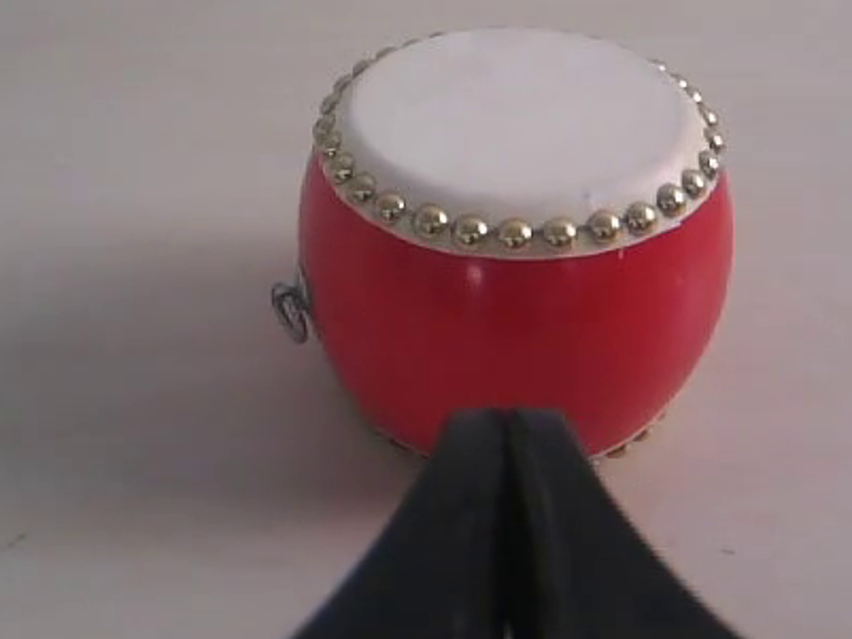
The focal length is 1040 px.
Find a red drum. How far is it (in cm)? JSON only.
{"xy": [519, 213], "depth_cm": 27.5}
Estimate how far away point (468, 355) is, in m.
0.288
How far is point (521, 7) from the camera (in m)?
0.622
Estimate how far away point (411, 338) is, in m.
0.293
